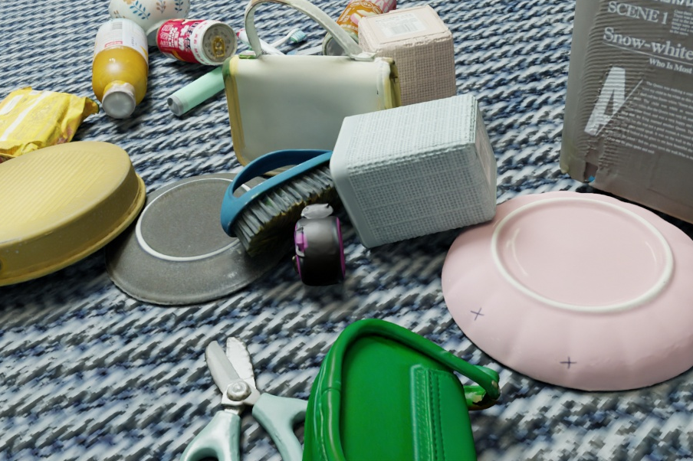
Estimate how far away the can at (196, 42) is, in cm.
88.1
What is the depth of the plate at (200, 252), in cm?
63.3
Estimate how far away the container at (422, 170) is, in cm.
57.3
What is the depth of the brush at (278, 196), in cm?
60.2
